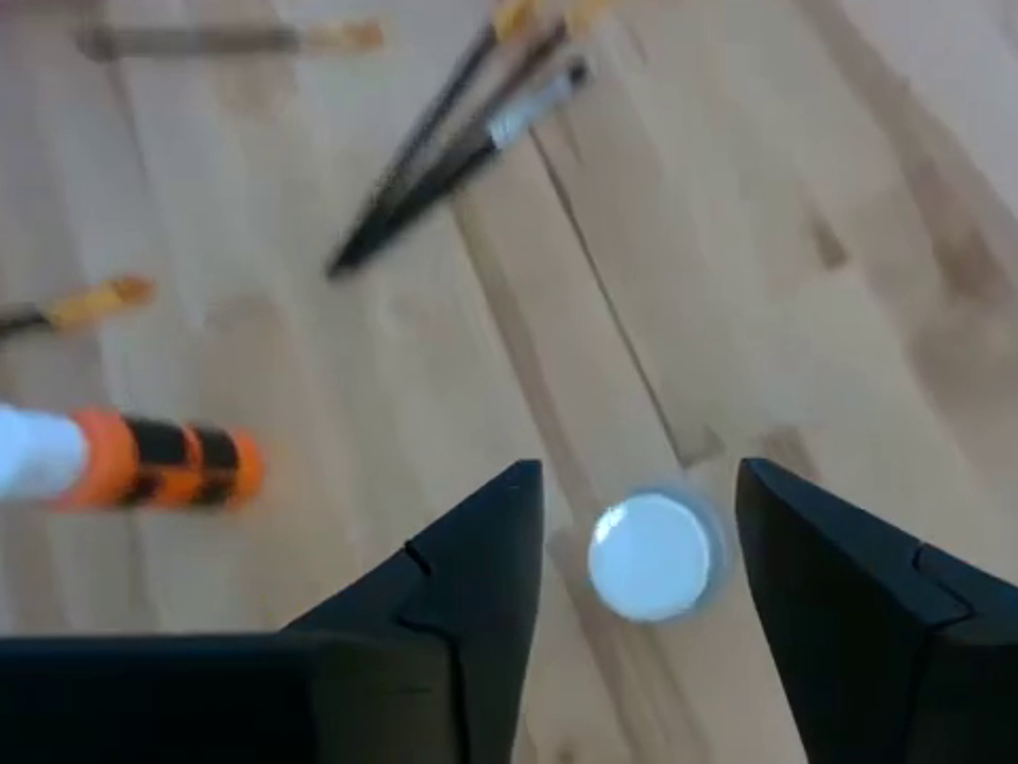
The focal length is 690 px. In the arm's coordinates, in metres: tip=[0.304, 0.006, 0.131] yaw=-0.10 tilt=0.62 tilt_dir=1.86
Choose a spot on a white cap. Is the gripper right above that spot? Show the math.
White cap: pixel (15, 453)
Where the gripper would land: (691, 502)
Gap right in the picture ≈ -0.189 m
Gap up in the picture ≈ 0.013 m
Picture right, in the arm's axes = (cos(yaw), sin(yaw)) = (cos(-0.10), sin(-0.10)) = (0.995, -0.100)
Picture up, in the arm's axes = (-sin(yaw), cos(yaw)) = (0.100, 0.995)
Move = gap right × picture right + gap up × picture up = -0.189 × (0.995, -0.100) + 0.013 × (0.100, 0.995) = (-0.187, 0.032) m
Target = tip + move = (0.304, 0.006) + (-0.187, 0.032) = (0.117, 0.038) m
Length of the move = √((-0.187)² + 0.032²) = 0.190 m
Lined up (within 0.02 m)? 0.190 ≥ 0.02, so no
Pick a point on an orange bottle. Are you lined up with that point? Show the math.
Orange bottle: pixel (92, 459)
Where the gripper would land: (691, 502)
Gap right in the picture ≈ -0.187 m
Gap up in the picture ≈ 0.012 m
Picture right, in the arm's axes = (cos(yaw), sin(yaw)) = (cos(-0.10), sin(-0.10)) = (0.995, -0.100)
Picture up, in the arm's axes = (-sin(yaw), cos(yaw)) = (0.100, 0.995)
Move = gap right × picture right + gap up × picture up = -0.187 × (0.995, -0.100) + 0.012 × (0.100, 0.995) = (-0.185, 0.031) m
Target = tip + move = (0.304, 0.006) + (-0.185, 0.031) = (0.119, 0.037) m
Length of the move = √((-0.185)² + 0.031²) = 0.188 m
Lined up (within 0.02 m)? 0.188 ≥ 0.02, so no
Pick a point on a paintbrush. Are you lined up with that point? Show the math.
Paintbrush: pixel (107, 43)
Where the gripper would land: (691, 502)
Gap right in the picture ≈ -0.304 m
Gap up in the picture ≈ 0.234 m
Picture right, in the arm's axes = (cos(yaw), sin(yaw)) = (cos(-0.10), sin(-0.10)) = (0.995, -0.100)
Picture up, in the arm's axes = (-sin(yaw), cos(yaw)) = (0.100, 0.995)
Move = gap right × picture right + gap up × picture up = -0.304 × (0.995, -0.100) + 0.234 × (0.100, 0.995) = (-0.279, 0.263) m
Target = tip + move = (0.304, 0.006) + (-0.279, 0.263) = (0.025, 0.269) m
Length of the move = √((-0.279)² + 0.263²) = 0.383 m
Lined up (within 0.02 m)? 0.383 ≥ 0.02, so no
